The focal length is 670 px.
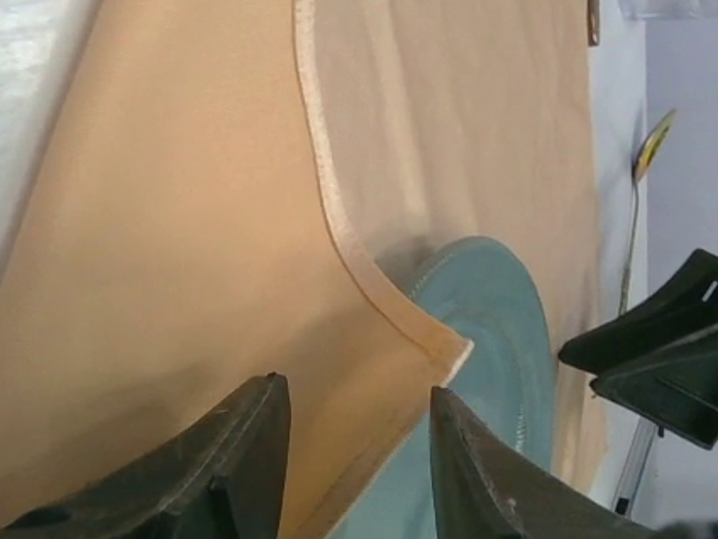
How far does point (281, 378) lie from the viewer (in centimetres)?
14.3

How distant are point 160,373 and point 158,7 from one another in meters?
0.07

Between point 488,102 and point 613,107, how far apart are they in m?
0.25

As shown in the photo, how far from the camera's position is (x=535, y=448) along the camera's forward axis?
0.33m

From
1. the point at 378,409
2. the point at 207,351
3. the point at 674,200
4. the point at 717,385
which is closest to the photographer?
the point at 207,351

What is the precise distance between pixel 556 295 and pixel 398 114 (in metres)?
0.21

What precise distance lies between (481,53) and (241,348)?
0.590 ft

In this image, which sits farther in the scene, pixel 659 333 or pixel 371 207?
pixel 659 333

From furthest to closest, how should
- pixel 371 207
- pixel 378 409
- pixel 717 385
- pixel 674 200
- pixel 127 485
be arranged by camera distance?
pixel 674 200
pixel 717 385
pixel 371 207
pixel 378 409
pixel 127 485

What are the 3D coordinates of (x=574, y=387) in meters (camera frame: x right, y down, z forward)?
(0.145, 0.079, 0.436)

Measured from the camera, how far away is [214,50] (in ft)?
0.49

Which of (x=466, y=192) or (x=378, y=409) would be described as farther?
(x=466, y=192)

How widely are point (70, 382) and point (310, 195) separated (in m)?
0.08

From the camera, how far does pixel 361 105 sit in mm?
202

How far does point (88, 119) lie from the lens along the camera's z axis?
0.408 feet

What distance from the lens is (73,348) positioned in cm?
12.1

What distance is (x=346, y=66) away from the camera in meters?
0.20

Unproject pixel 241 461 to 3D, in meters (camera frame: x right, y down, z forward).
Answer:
(-0.017, 0.028, 0.096)

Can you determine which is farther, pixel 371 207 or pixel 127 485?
pixel 371 207

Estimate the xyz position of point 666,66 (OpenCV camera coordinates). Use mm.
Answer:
(306, -201, 662)

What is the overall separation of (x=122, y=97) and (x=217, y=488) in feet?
0.26

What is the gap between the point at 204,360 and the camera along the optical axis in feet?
0.48

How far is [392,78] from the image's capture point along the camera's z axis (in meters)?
0.22
